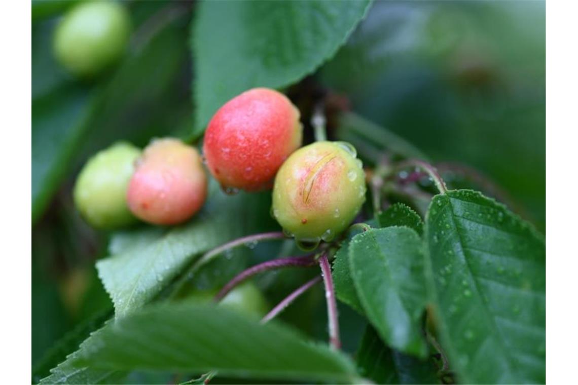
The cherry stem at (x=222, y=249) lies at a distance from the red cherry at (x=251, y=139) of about 2.3 cm.
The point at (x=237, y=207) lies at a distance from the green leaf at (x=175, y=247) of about 2.2 cm.
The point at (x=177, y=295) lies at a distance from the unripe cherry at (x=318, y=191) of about 3.9 cm.
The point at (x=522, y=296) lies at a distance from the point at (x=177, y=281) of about 6.8 cm.
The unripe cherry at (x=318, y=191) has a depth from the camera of 17.5 cm.
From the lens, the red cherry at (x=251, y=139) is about 18.2 cm away.
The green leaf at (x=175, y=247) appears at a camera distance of 19.4 cm.
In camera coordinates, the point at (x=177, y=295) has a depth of 19.4 cm.
